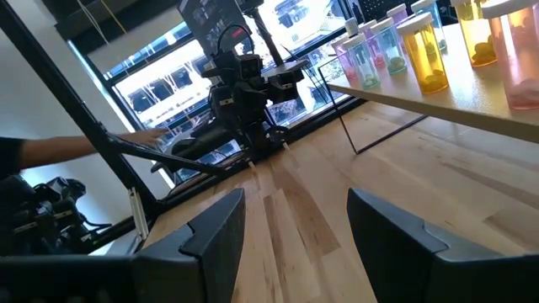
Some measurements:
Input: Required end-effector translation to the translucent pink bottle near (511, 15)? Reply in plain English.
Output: About 11.3 centimetres to the right, 7.3 centimetres up and 6.2 centimetres forward.
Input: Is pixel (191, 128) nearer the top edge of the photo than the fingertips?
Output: Yes.
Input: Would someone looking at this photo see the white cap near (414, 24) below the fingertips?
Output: No.
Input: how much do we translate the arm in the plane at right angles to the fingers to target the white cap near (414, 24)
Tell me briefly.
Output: Go 10.0 centimetres to the right and 7.4 centimetres up.
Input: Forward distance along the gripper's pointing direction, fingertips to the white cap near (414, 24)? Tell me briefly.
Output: About 14.0 centimetres, forward only.
